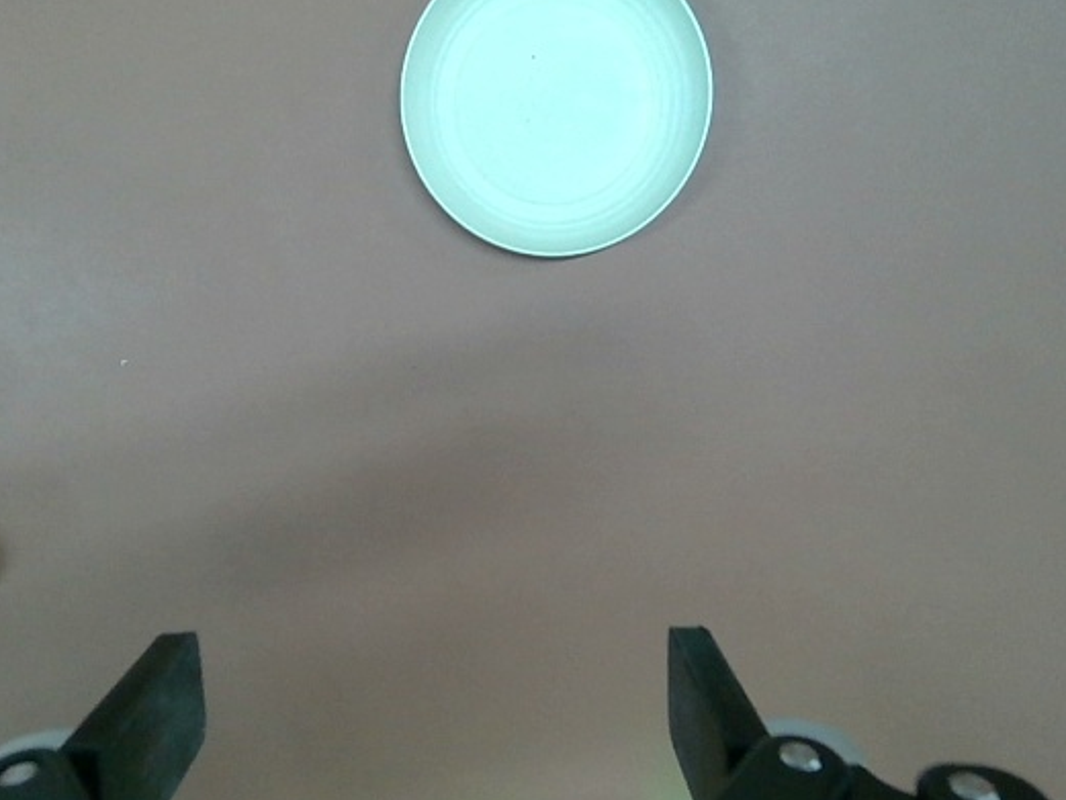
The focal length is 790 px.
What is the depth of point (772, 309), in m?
0.607
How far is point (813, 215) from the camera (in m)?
0.594
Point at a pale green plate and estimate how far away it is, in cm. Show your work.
Pixel: (557, 60)
Opposite edges: (402, 96), (711, 96)
Span in the image = 711 - 402 = 309 px
Real span ~ 22.4 cm
Distance = focal length * real span / span in the image = 790 * 22.4 / 309 = 57.3 cm
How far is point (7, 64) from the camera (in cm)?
60.3
